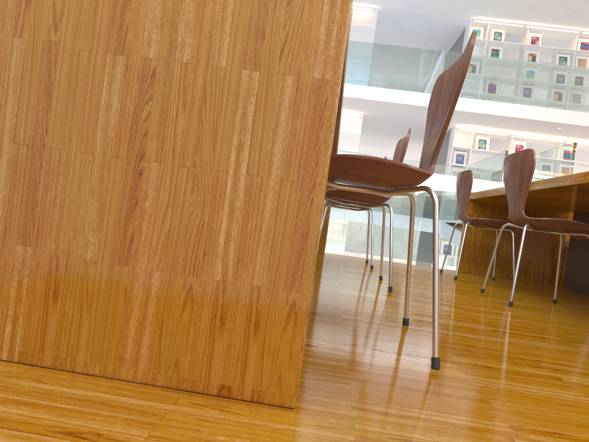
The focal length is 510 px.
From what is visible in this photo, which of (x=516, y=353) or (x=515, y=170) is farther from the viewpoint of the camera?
(x=515, y=170)

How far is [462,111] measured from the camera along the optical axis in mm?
8479

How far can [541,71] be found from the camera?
8457 millimetres

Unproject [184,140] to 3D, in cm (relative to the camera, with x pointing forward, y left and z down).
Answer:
(71, 15, -11)

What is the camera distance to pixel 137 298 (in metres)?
0.72

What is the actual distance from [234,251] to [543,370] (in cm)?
81

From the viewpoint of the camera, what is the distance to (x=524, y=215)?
228 cm

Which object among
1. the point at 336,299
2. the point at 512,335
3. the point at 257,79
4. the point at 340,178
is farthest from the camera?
the point at 336,299

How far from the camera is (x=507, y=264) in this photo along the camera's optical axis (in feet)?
12.7

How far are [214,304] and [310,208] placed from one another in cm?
19

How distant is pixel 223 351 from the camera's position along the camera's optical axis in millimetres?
707

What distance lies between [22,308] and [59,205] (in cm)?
16

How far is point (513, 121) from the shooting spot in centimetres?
870

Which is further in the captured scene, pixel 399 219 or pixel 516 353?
pixel 399 219

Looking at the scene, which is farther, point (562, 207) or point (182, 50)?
point (562, 207)

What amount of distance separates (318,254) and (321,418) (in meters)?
2.99

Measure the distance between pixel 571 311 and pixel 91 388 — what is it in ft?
7.45

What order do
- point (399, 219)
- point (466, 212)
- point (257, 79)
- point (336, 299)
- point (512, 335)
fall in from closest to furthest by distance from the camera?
point (257, 79) → point (512, 335) → point (336, 299) → point (466, 212) → point (399, 219)

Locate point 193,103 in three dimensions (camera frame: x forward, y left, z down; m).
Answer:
(0.71, 0.14, -0.16)

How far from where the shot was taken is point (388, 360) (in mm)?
1029

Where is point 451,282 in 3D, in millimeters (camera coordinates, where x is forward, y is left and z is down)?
(2912, -898, 353)

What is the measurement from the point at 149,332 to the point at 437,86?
1.01 meters

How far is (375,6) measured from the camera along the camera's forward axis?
9.59m
